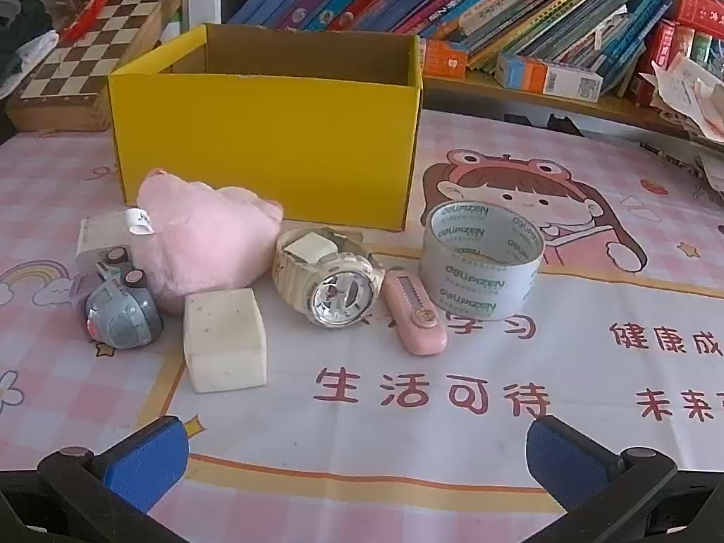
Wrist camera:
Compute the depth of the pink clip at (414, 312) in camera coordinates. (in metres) I'd say 0.312m.
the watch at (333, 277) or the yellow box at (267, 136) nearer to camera the watch
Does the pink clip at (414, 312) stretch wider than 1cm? yes
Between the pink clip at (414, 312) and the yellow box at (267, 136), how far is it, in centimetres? roughly 16.7cm
